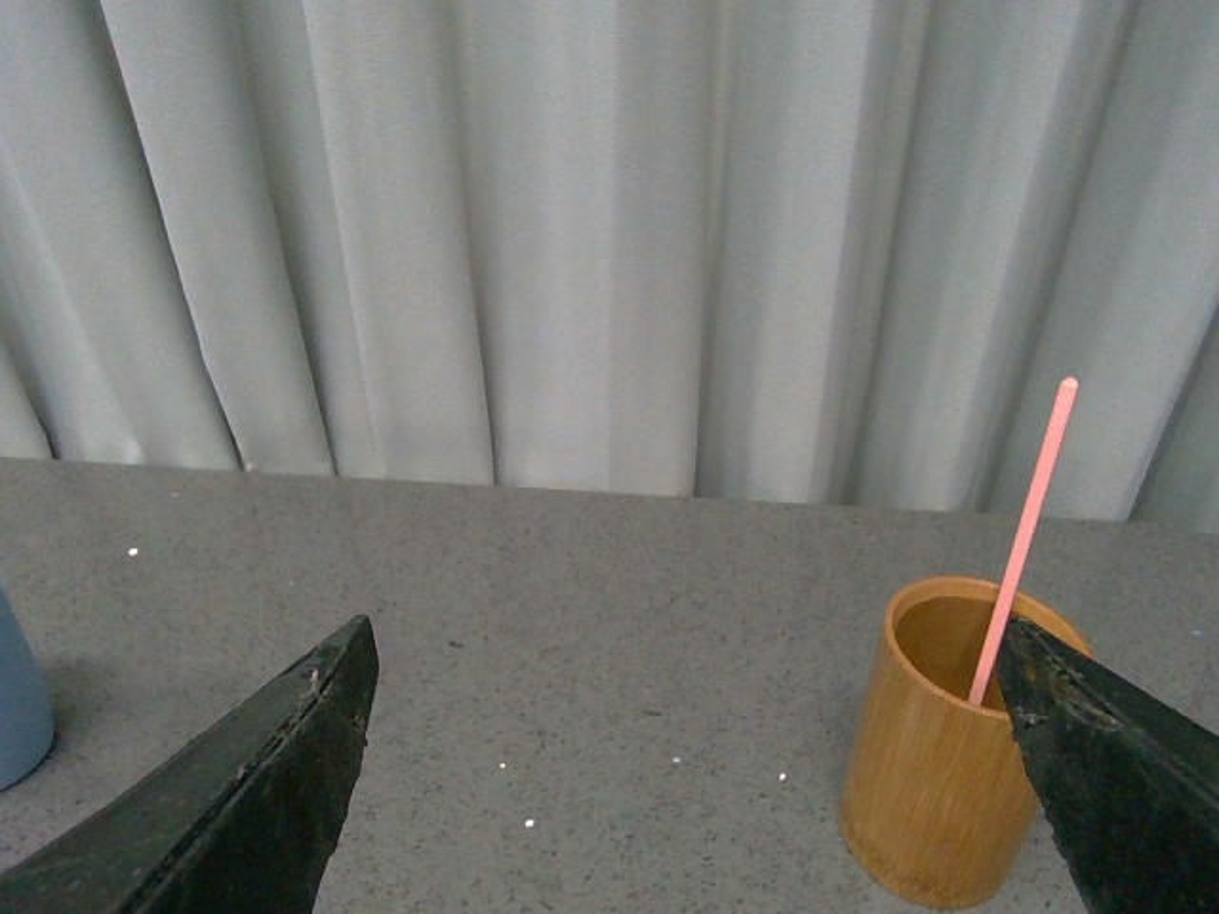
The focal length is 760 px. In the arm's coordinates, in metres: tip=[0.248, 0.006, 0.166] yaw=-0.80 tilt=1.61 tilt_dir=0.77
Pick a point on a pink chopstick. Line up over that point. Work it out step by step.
Pink chopstick: pixel (1027, 536)
Spot straight below the gripper: below the image
Offset right in the image ≈ 0.168 m
Offset up in the image ≈ 0.193 m
Image right, in the arm's axes = (cos(yaw), sin(yaw)) = (cos(-0.80), sin(-0.80)) = (0.697, -0.717)
Image up, in the arm's axes = (-sin(yaw), cos(yaw)) = (0.717, 0.697)
Move = offset right × image right + offset up × image up = 0.168 × (0.697, -0.717) + 0.193 × (0.717, 0.697) = (0.255, 0.014) m
Target = tip + move = (0.248, 0.006) + (0.255, 0.014) = (0.503, 0.020) m
Length of the move = √(0.255² + 0.014²) = 0.255 m
Lined up before the move (within 0.02 m)? 0.255 ≥ 0.02, so no
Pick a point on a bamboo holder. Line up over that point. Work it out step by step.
Bamboo holder: pixel (953, 745)
Spot straight below the gripper: below the image
Offset right in the image ≈ 0.120 m
Offset up in the image ≈ 0.128 m
Image right, in the arm's axes = (cos(yaw), sin(yaw)) = (cos(-0.80), sin(-0.80)) = (0.697, -0.717)
Image up, in the arm's axes = (-sin(yaw), cos(yaw)) = (0.717, 0.697)
Move = offset right × image right + offset up × image up = 0.120 × (0.697, -0.717) + 0.128 × (0.717, 0.697) = (0.175, 0.003) m
Target = tip + move = (0.248, 0.006) + (0.175, 0.003) = (0.423, 0.009) m
Length of the move = √(0.175² + 0.003²) = 0.175 m
Lined up before the move (within 0.02 m)? 0.175 ≥ 0.02, so no
